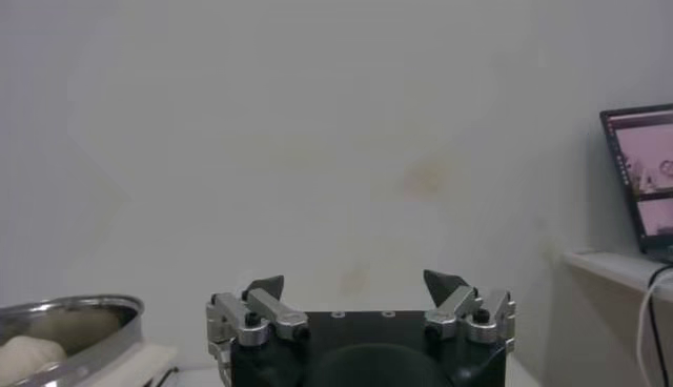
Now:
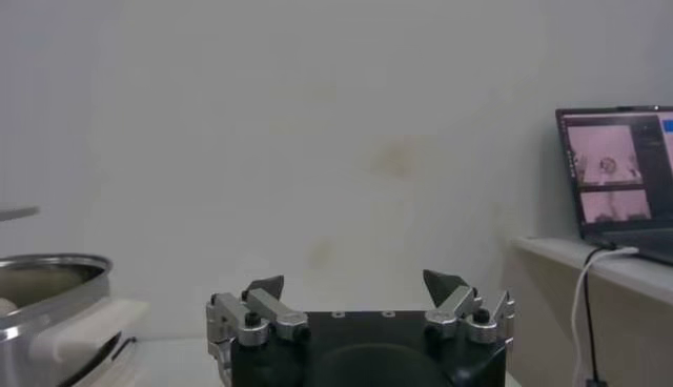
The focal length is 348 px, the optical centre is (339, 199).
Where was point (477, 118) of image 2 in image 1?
[512, 128]
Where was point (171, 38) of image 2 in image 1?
[198, 76]
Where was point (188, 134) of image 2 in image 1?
[218, 167]
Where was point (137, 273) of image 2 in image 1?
[176, 305]
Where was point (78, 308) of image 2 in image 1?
[109, 358]
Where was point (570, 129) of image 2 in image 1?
[619, 132]
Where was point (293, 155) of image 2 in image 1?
[321, 180]
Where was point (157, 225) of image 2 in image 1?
[192, 257]
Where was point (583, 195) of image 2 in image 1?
[640, 204]
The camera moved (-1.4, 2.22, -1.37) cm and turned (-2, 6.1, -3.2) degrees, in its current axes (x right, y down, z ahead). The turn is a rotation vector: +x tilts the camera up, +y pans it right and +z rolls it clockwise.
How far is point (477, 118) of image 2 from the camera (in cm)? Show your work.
In image 1: (512, 128)
Lens distortion: small
Without the rotation = (512, 128) rotated by (2, -6.1, 3.2) degrees = (473, 127)
Disparity in y = 127 − 118 = 9 px, too small to triangulate
Estimated depth ≈ 67.8 cm
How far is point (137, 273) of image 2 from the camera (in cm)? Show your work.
In image 1: (176, 305)
Lens distortion: small
Without the rotation = (176, 305) rotated by (2, -6.1, 3.2) degrees = (124, 287)
Disparity in y = 287 − 273 = 14 px
Pixels from centre = 287 − 199 = 88 px
Depth = (focal length × move down − pixels from centre × move ahead) / disparity = (348 × 2.22 − 88 × (-1.37)) / 14 = (772.56 − (-120.56)) / 14 = 893.12 / 14 = 63.8 cm
